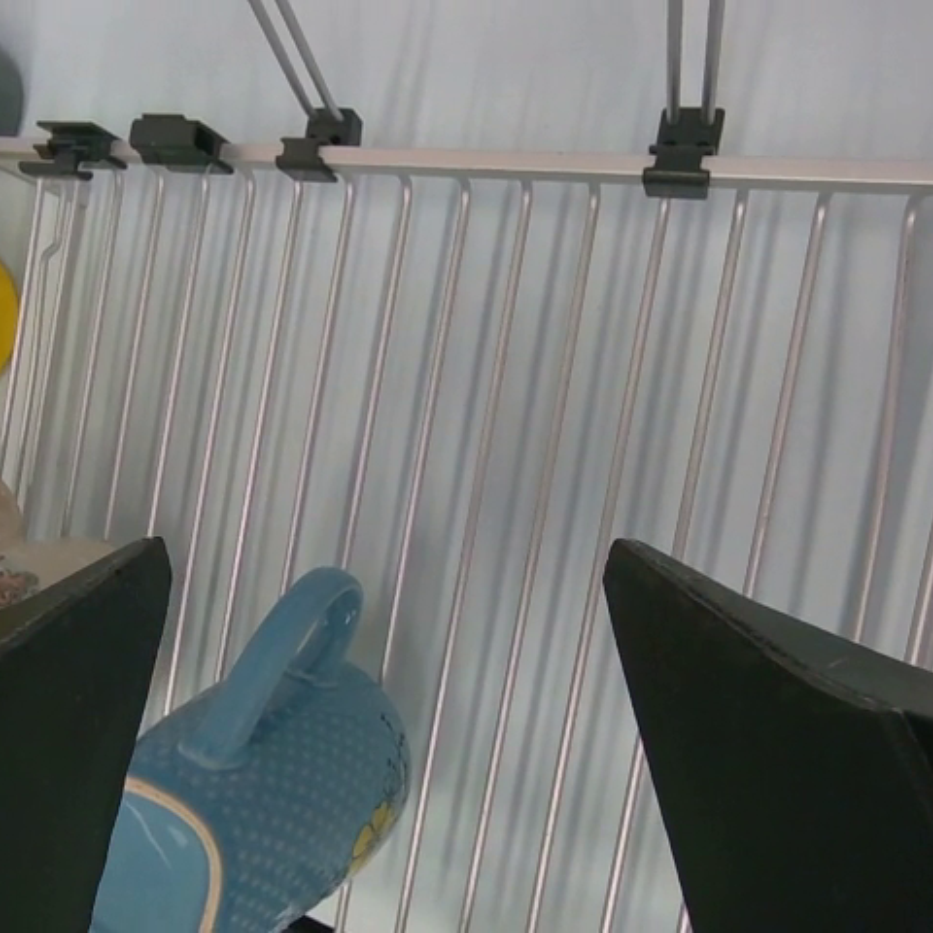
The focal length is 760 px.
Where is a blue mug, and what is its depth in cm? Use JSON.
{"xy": [269, 788], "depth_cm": 21.3}
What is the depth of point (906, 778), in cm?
6.3
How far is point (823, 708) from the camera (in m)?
0.076
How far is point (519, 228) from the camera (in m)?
0.284
